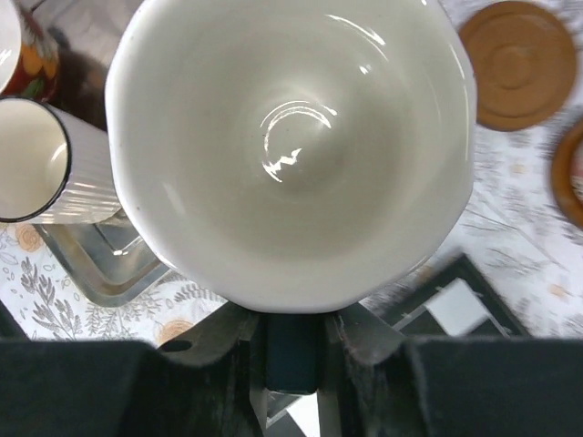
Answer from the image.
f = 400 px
Depth to the spot at x=334, y=51, please. In cm, please. Roughly is fine.
Answer: 9 centimetres
What is the depth value of the spot at x=31, y=205 in cm? Roughly is fine.
Answer: 31 centimetres
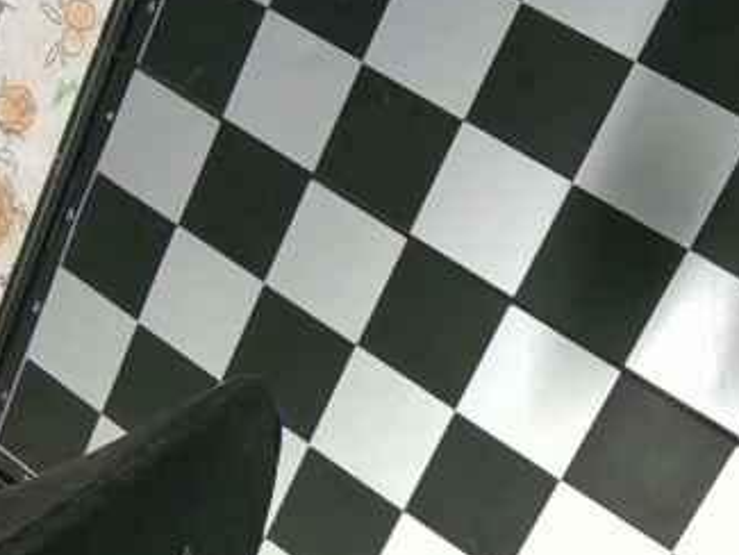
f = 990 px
Depth to the spot at x=164, y=349, please. In cm, please. Roughly is fine.
Answer: 33 centimetres
What is the depth value of the spot at x=360, y=333 in cm? Roughly is fine.
Answer: 29 centimetres
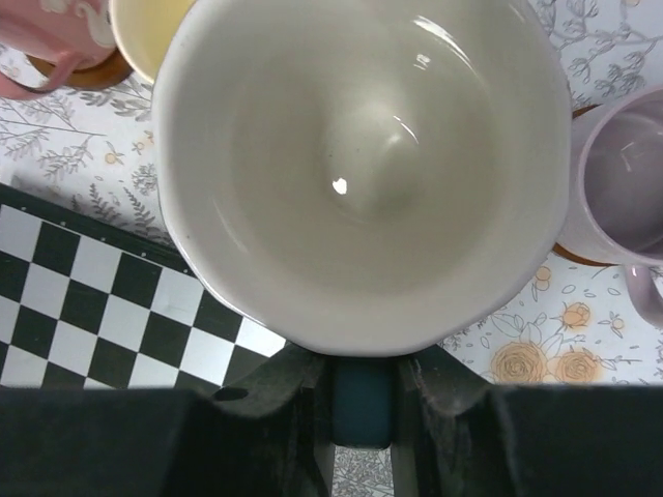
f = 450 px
Depth to the spot at x=429, y=255, please. In cm, please. Roughly is fine.
Answer: 10 centimetres
What is the depth value of the spot at x=107, y=366 in cm? Roughly is fine.
Answer: 36 centimetres
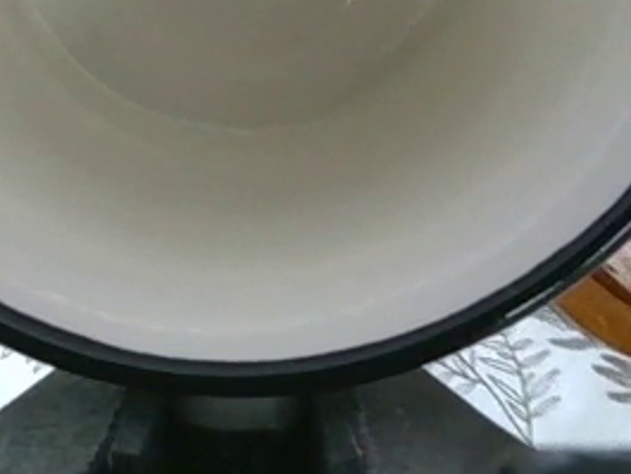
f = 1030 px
Depth to the spot at x=260, y=108, please. In cm, please. Roughly is fine.
Answer: 11 centimetres
What is the depth value of the spot at x=175, y=72 in cm? Roughly is fine.
Answer: 11 centimetres
